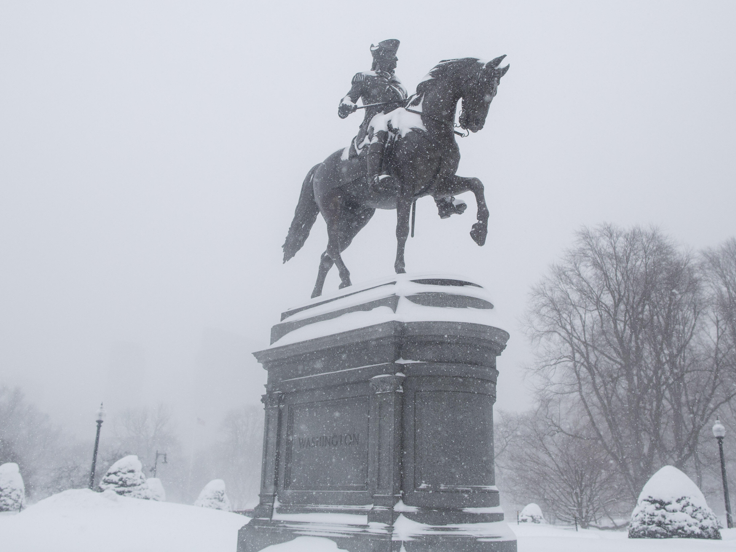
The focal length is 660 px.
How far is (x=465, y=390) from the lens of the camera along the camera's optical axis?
6.09 metres

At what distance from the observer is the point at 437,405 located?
6.02 meters

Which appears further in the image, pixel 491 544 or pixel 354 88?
pixel 354 88

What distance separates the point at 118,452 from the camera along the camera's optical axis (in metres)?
44.7

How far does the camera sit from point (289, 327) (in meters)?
7.79

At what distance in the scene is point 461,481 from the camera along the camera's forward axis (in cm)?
591

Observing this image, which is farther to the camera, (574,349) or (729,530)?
(574,349)

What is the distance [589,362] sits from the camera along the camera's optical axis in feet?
84.5

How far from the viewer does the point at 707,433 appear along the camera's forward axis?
94.2 feet

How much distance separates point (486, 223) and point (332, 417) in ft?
8.96

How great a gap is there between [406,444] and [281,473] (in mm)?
1938

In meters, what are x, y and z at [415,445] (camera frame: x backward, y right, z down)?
(-5.92, 0.43, 1.52)

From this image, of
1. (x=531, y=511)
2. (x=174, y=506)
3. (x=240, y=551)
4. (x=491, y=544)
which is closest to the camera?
(x=491, y=544)

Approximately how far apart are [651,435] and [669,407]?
511cm

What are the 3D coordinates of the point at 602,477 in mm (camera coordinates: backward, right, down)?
(-27386, 9833, 8442)

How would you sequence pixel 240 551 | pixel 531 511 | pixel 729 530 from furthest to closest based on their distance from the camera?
pixel 531 511 > pixel 729 530 > pixel 240 551

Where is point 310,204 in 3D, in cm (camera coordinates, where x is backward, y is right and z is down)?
(-886, -77, -96)

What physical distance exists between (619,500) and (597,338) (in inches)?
260

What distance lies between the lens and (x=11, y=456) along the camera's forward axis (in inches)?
1561

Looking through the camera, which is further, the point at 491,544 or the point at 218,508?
the point at 218,508

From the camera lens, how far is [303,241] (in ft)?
29.8

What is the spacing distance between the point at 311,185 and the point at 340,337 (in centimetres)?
275

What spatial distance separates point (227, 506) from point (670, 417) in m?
17.3
